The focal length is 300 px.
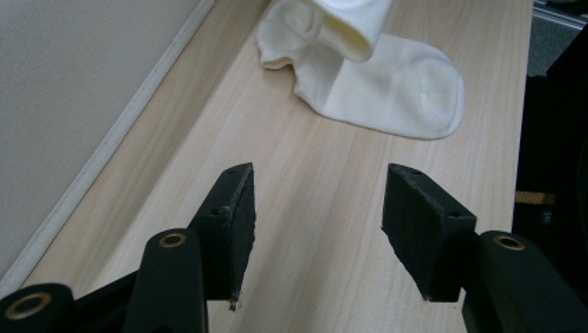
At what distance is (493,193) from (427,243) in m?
0.14

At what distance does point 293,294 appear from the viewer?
161 mm

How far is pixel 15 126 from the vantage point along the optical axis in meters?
0.13

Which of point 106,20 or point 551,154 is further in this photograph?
point 551,154

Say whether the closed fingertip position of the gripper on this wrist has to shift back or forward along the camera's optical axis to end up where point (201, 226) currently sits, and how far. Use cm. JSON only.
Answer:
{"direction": "back", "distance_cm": 4.2}

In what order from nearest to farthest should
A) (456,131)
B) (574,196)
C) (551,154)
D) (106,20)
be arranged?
1. (106,20)
2. (456,131)
3. (574,196)
4. (551,154)

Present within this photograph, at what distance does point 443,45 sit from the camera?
0.755ft

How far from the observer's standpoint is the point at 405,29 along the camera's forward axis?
23.4cm

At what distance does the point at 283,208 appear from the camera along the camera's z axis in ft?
0.58

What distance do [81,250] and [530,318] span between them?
7.70 inches

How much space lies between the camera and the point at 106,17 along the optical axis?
0.15 meters

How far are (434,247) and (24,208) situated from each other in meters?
0.18

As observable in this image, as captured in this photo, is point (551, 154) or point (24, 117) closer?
point (24, 117)

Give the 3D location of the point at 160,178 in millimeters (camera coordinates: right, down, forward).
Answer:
(-81, 7, 182)

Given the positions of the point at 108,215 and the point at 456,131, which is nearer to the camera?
the point at 108,215

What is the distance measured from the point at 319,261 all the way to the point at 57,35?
0.17 m

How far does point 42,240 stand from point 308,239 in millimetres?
144

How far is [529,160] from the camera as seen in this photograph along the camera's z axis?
0.983ft

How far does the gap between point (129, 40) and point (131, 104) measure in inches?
1.54

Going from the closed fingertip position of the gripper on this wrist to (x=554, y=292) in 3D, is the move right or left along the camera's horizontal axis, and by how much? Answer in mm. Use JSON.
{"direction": "right", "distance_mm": 36}

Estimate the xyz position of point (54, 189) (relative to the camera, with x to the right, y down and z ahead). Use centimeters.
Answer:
(-12.8, 1.2, 16.0)

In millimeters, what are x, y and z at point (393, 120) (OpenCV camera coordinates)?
(67, -32, 202)

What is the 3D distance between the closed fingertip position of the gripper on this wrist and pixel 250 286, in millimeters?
82

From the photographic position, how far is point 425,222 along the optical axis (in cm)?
7.8

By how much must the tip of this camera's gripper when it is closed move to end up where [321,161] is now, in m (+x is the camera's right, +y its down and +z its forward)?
(0.007, -0.011, 0.077)

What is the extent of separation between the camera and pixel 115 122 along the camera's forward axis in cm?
18.5

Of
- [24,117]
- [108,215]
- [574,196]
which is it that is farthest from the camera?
[574,196]
